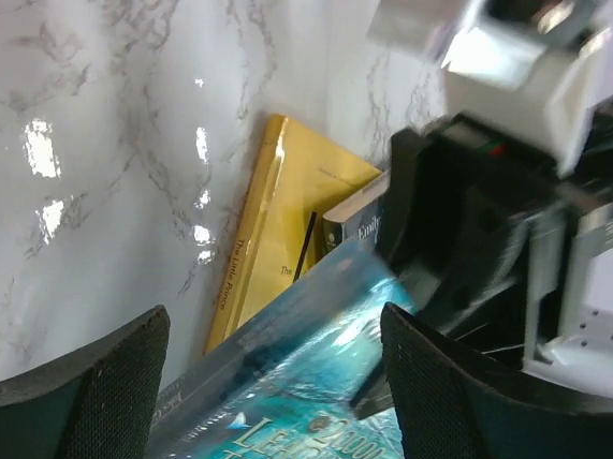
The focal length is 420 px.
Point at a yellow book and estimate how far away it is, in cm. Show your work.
Location: (305, 174)
Opposite edges: (211, 328), (327, 140)
Span in the image = sqrt((327 - 211)**2 + (328 - 140)**2) = 221 px
Physical span ~ 15.7 cm
Depth = focal length * physical span / span in the image = 420 * 15.7 / 221 = 29.8 cm
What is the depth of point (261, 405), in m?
0.175
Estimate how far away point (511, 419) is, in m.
0.064
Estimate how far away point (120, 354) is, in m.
0.104
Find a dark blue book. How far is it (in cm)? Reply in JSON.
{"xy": [257, 433], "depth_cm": 18.6}
